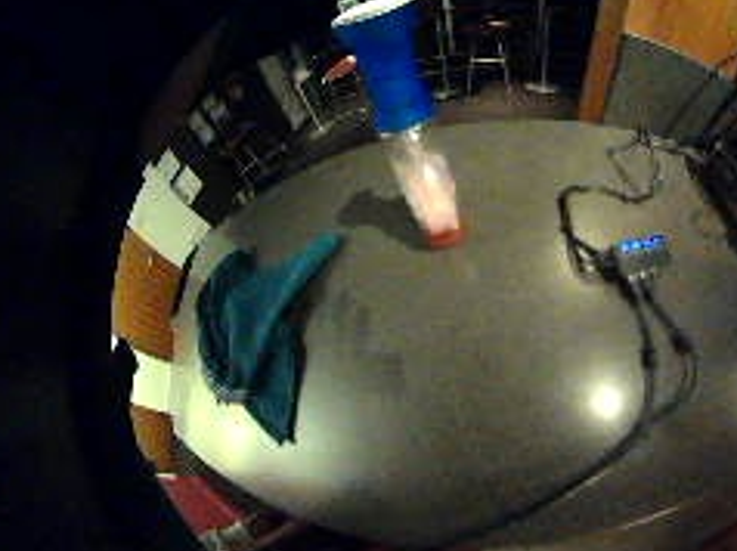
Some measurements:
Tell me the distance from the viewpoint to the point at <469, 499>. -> It's 17cm away.
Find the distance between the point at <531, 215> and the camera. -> Somewhere near 26cm.
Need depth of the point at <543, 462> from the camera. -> Looks like 15cm.
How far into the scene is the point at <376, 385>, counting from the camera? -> It's roughly 27cm from the lens.
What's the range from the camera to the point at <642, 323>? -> Roughly 14cm.
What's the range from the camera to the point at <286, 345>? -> Estimated at 34cm.
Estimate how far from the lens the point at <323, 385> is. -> Around 31cm.
